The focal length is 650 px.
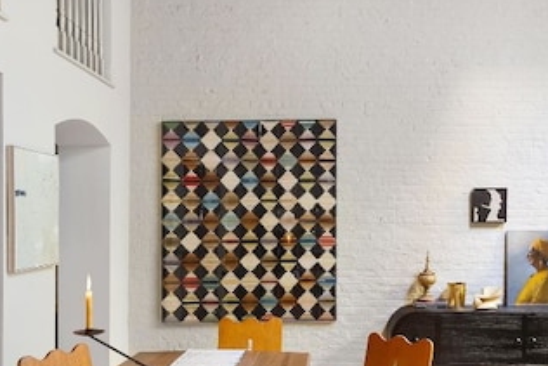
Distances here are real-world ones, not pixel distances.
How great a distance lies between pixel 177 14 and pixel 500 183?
312 centimetres

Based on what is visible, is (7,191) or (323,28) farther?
(323,28)

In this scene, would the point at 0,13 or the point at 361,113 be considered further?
the point at 361,113

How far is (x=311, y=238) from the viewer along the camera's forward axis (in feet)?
18.2

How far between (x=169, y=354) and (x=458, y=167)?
11.0ft

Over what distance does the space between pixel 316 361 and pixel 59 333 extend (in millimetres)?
2157

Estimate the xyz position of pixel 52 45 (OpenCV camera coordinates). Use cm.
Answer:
(-136, -84, 418)

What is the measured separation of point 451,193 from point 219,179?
1.99m

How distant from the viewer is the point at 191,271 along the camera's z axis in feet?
18.3

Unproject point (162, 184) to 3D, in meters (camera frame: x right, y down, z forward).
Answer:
(-0.96, 0.02, 5.68)

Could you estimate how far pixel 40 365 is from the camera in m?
2.30

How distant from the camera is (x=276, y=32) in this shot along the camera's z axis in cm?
569

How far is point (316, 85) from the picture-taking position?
18.5ft

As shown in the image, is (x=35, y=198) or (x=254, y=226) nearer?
(x=35, y=198)

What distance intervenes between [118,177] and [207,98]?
1017 mm

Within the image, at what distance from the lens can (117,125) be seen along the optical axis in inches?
214

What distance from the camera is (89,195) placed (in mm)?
5332

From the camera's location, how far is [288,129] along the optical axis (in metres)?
5.59

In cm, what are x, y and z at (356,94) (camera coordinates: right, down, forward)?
(71, -75, 562)

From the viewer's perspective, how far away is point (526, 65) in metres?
5.55

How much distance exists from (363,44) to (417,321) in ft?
7.82
